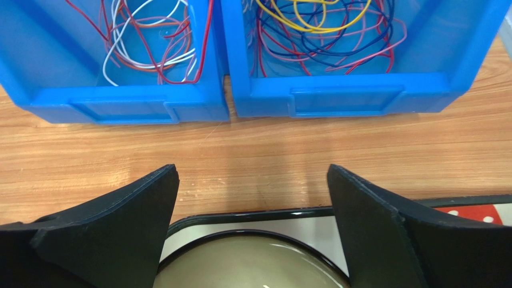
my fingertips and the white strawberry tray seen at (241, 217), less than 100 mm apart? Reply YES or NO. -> YES
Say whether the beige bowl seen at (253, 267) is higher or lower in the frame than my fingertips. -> Lower.
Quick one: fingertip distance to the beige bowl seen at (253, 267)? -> Approximately 0.050 m.
